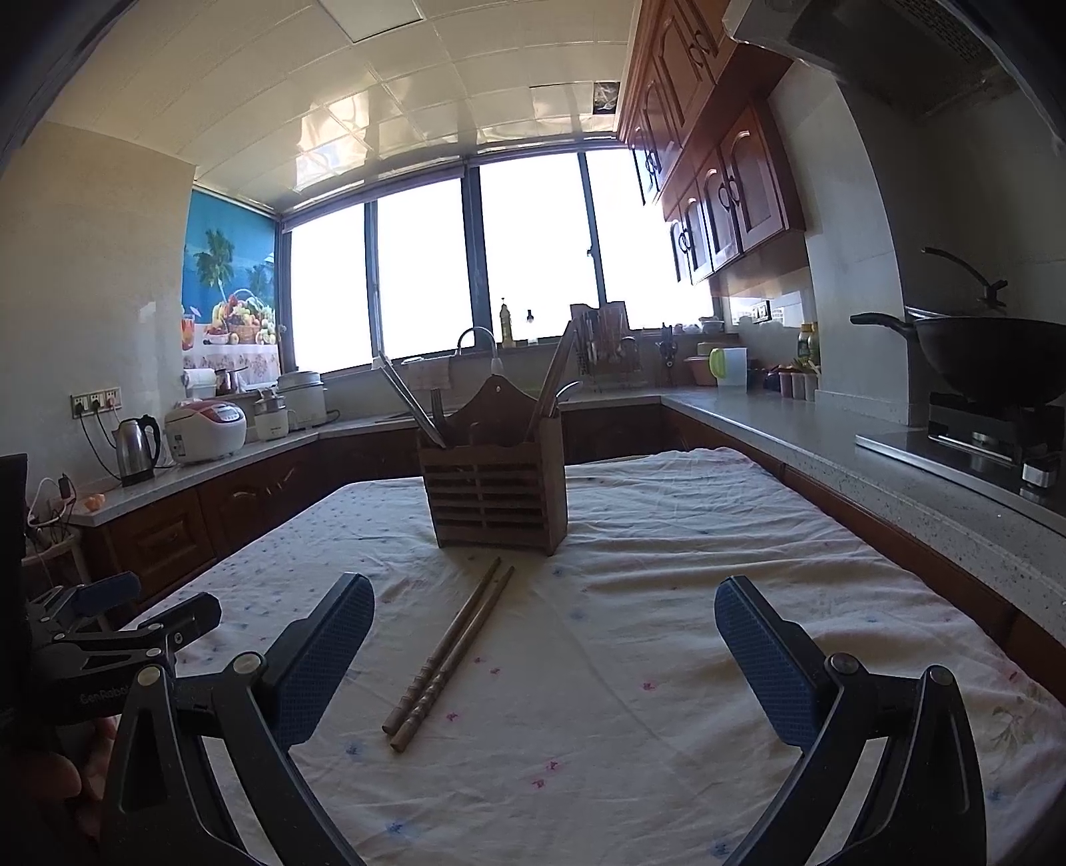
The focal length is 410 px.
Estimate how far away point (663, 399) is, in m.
1.400
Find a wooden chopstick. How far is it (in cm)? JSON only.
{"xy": [464, 615], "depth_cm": 30.9}
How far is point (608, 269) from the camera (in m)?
2.077
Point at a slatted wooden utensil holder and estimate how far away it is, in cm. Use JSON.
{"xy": [494, 488], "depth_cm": 42.0}
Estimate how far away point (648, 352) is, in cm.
181.3
